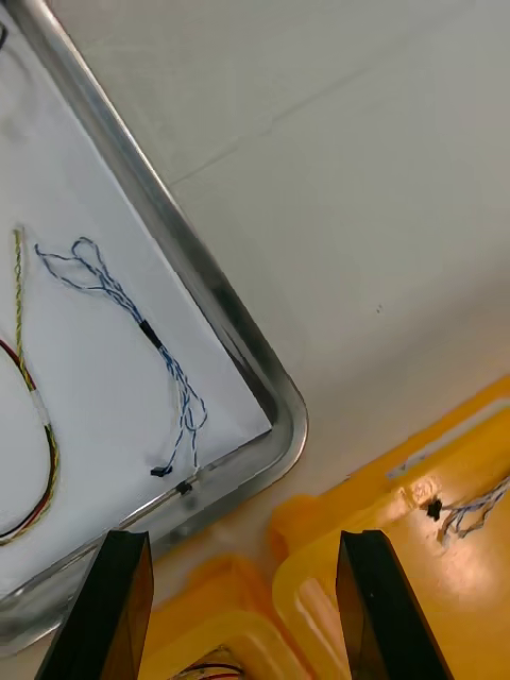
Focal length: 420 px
pixel (x=360, y=438) distance from lens (meters):
0.29
line length pixel (x=278, y=264) to pixel (x=403, y=565) (meters):
0.23
dist pixel (x=83, y=228) to pixel (x=117, y=45) (meters):
0.11
sensor-to-pixel (x=328, y=624) distance (meters):
0.24
range to pixel (x=403, y=565) (meters):
0.30
pixel (x=278, y=264) depth (meters):
0.27
depth of pixel (x=117, y=45) (meters):
0.25
pixel (x=83, y=228) distance to camera (meters):
0.26
